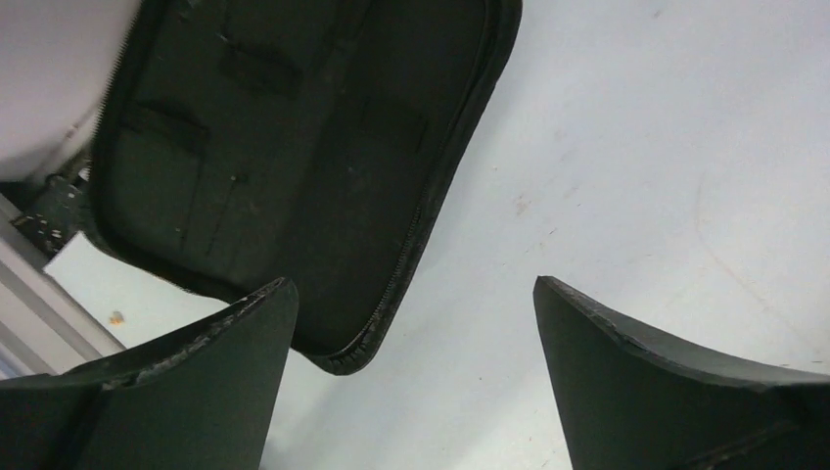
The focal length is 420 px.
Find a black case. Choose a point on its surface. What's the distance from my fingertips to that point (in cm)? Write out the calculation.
Where the fingertips would meet: pixel (413, 289), depth ≈ 14.9 cm
Black case: pixel (295, 107), depth ≈ 23.1 cm
Forward = object depth − fingertip depth = 23.1 − 14.9 = 8.2 cm
Right of the fingertips ≈ -6.6 cm
Down from the fingertips ≈ -9.0 cm
Total distance = √(forward² + right² + down²) = √(8.2² + (-6.6)² + (-9.0)²) = 13.8 cm
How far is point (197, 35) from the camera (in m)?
0.222
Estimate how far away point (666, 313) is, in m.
0.251
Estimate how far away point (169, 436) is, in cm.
7.4
